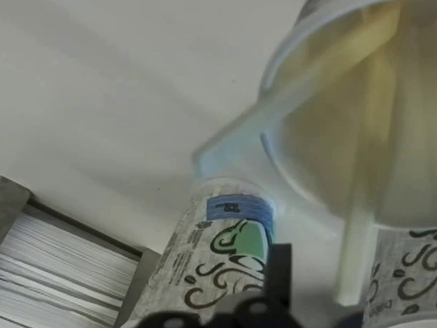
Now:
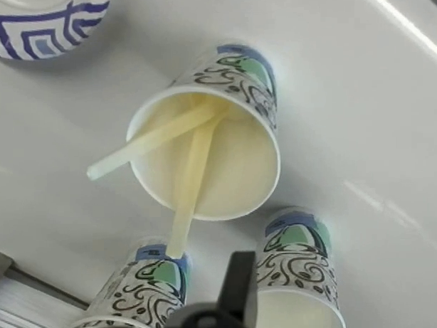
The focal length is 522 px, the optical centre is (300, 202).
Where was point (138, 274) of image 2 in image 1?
[214, 244]
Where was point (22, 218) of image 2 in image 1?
[41, 142]
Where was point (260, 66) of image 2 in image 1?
out of view
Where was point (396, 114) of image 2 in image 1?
out of view
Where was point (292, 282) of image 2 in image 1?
out of view
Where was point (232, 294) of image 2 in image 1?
on the gripper
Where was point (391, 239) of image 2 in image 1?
out of view
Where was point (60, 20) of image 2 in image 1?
out of view
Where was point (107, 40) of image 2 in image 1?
out of view
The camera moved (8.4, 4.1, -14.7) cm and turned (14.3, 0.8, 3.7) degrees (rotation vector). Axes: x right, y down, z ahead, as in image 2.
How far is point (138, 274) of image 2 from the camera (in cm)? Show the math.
Match in image 1: (214, 244)
Lens distortion: small
Corrected for the turn = (214, 244) rotated by (-14.3, -0.8, -3.7) degrees = (209, 387)
Disparity in y = 387 - 274 = 113 px
Pixels from centre = 387 - 202 = 185 px
Depth = (focal length · move down - pixels from centre · move ahead) / disparity = (522 · 4.1 - 185 · (-14.7)) / 113 = (2140.2 - (-2719.5)) / 113 = 4859.7 / 113 = 43.0 cm
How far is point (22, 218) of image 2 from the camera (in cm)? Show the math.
Match in image 1: (41, 142)
Lens distortion: small
Corrected for the turn = (41, 142) rotated by (-14.3, -0.8, -3.7) degrees = (31, 290)
Disparity in y = 290 - 218 = 72 px
Pixels from centre = 290 - 202 = 88 px
Depth = (focal length · move down - pixels from centre · move ahead) / disparity = (522 · 4.1 - 88 · (-14.7)) / 72 = (2140.2 - (-1293.6)) / 72 = 3433.8 / 72 = 47.7 cm
